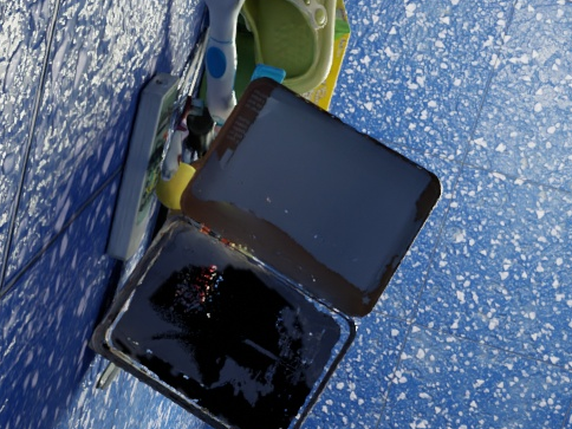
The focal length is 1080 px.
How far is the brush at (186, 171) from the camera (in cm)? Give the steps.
Opposite edges: (272, 66), (161, 204)
Physical span parallel to the image plane ≈ 16.3 cm
Apparent span = √((272 - 161)² + (204 - 66)²) = 177 px
Distance = focal length · physical span / apparent span = 1080 · 16.3 / 177 = 99.5 cm
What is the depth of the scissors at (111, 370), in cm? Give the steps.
Opposite edges: (184, 164), (94, 388)
Physical span parallel to the image plane ≈ 21.3 cm
Apparent span = √((184 - 94)² + (388 - 164)²) = 241 px
Distance = focal length · physical span / apparent span = 1080 · 21.3 / 241 = 95.5 cm
